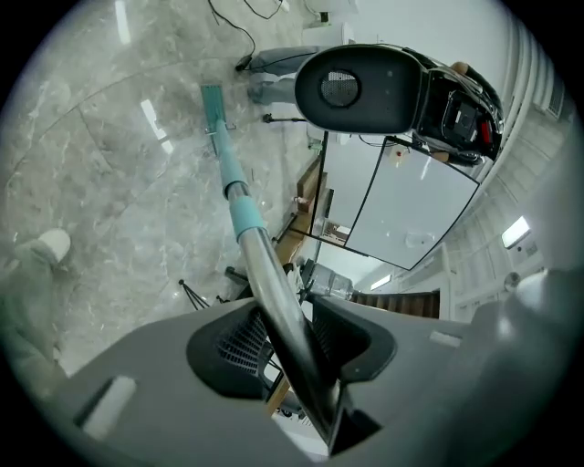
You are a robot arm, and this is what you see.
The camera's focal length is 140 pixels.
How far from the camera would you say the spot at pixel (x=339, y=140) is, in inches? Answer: About 56.1 inches.
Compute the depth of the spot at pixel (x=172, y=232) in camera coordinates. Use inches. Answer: About 21.6 inches.
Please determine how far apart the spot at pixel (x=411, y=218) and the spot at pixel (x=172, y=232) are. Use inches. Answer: About 69.2 inches.
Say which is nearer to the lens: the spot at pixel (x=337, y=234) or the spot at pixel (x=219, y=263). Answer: The spot at pixel (x=219, y=263).
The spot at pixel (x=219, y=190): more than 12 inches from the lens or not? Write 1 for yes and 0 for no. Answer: 1
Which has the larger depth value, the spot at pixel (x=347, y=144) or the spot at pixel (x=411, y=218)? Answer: The spot at pixel (x=347, y=144).
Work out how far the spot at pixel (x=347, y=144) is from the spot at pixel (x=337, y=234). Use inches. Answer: About 104.4 inches.
